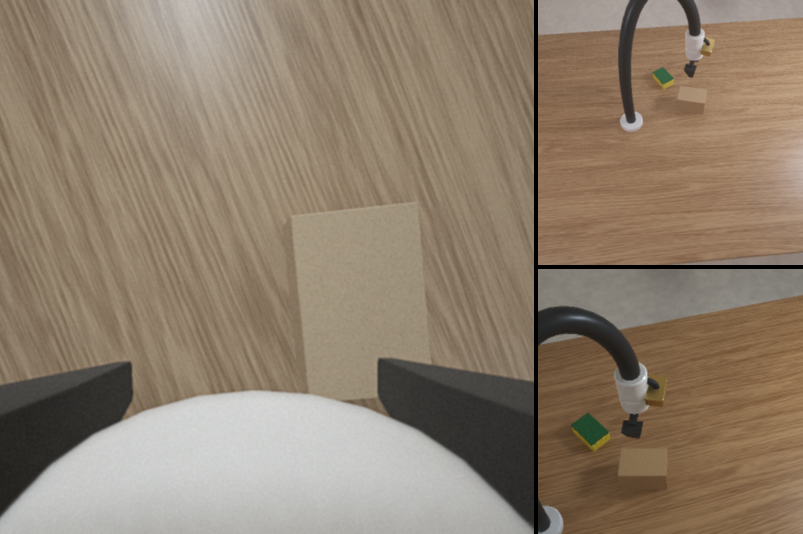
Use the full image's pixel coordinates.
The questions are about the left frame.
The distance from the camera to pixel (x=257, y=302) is 258 mm.
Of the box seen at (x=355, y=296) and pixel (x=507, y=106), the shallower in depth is the box seen at (x=355, y=296).
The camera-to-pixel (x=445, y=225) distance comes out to 258 mm.
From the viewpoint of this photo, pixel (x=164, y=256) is 255 mm away.
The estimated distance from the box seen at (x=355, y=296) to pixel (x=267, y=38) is 216 mm.
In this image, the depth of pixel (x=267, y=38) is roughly 249 mm.
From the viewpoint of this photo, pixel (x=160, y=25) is 247 mm away.
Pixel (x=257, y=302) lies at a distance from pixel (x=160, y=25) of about 238 mm.
